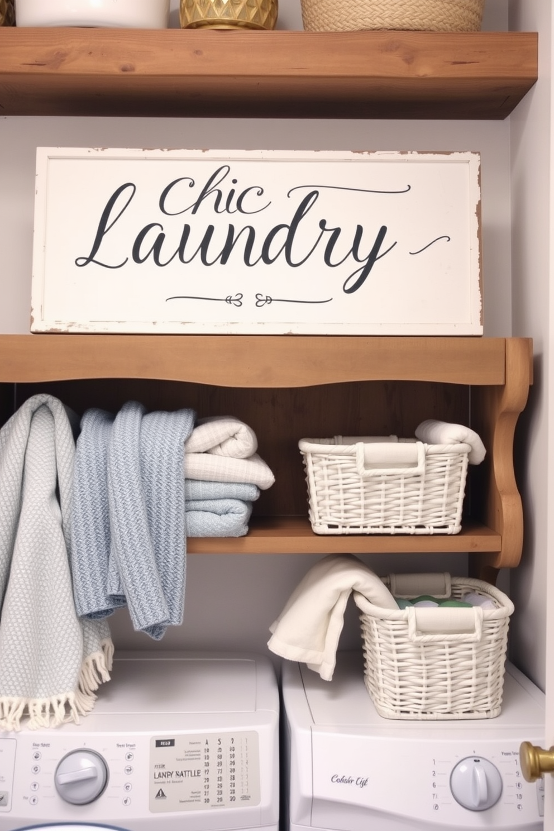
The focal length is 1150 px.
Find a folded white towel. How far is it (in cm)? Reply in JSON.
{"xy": [324, 611], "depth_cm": 205.9}
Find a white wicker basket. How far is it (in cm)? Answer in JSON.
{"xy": [385, 486], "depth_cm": 205.8}
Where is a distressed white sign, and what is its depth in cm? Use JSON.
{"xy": [257, 243], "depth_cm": 214.1}
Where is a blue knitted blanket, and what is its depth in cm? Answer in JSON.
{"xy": [131, 516], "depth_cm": 199.0}
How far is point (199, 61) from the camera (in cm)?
213.2
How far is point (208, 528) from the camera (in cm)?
204.9
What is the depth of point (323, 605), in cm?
205.7
